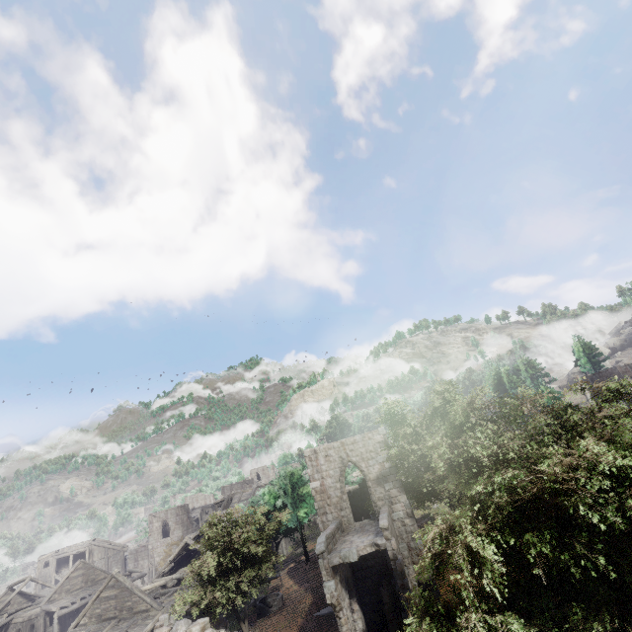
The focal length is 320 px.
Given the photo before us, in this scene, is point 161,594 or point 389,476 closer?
point 389,476

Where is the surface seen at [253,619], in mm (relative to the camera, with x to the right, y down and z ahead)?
(-4592, 22237, 23141)

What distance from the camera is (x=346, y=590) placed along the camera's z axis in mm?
16531

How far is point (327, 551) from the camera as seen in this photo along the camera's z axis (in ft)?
51.4

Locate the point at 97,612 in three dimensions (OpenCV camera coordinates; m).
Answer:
(-17.55, 23.81, 25.36)

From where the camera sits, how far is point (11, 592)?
42.9 metres

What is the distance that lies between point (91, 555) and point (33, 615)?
86.0 feet

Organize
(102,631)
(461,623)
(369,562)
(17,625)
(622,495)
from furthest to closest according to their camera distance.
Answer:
(17,625) > (102,631) > (369,562) > (461,623) > (622,495)

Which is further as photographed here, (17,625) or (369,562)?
(17,625)

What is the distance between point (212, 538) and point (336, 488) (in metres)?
8.60

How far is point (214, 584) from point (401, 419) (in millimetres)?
16252

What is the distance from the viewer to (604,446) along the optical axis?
6840mm

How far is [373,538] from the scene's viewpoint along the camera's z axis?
1617 centimetres

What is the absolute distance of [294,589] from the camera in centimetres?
2558

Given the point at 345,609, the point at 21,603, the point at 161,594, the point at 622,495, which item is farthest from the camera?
the point at 21,603

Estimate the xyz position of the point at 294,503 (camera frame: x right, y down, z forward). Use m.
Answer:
(-2.13, 18.80, 31.75)

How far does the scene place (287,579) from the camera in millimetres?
27719

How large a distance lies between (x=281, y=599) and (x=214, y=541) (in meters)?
8.17

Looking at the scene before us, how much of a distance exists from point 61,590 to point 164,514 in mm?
18519

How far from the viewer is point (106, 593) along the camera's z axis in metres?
25.6

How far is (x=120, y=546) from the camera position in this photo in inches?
2352

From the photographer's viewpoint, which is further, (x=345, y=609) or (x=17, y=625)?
(x=17, y=625)

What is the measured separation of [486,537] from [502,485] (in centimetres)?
157
